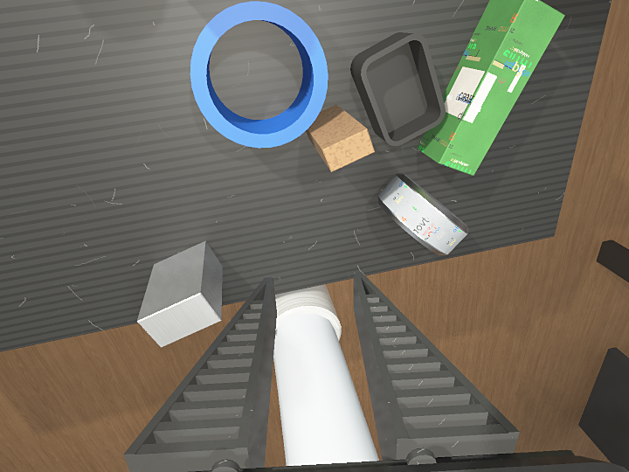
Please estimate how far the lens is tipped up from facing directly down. Approx. 31°
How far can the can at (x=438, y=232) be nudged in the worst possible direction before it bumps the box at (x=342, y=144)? Approx. 2.3 inches
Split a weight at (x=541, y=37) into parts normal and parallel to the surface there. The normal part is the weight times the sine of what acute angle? Approx. 90°
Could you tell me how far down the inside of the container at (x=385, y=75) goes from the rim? Approx. 1.0 inches
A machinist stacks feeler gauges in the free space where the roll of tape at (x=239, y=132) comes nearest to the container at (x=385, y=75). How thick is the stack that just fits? Approx. 1.2 inches
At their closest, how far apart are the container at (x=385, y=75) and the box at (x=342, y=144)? Approx. 0.9 inches
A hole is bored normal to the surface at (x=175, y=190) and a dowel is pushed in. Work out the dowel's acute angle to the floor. Approx. 90°
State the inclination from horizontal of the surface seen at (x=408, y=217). Approx. 46°
